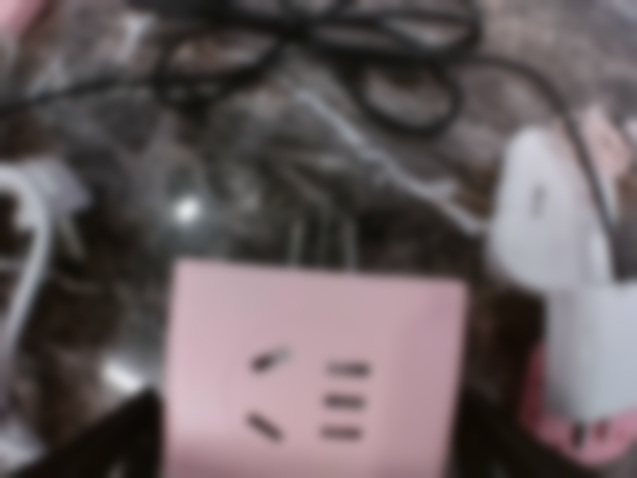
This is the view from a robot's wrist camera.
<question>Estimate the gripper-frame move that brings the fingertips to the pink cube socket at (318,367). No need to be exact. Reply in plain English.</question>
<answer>1 mm right, 41 mm up and 19 mm back to reach the pink cube socket at (318,367).</answer>
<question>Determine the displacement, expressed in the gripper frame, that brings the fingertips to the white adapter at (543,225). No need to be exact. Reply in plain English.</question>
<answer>To get to the white adapter at (543,225): 85 mm right, 47 mm up and 35 mm forward.</answer>
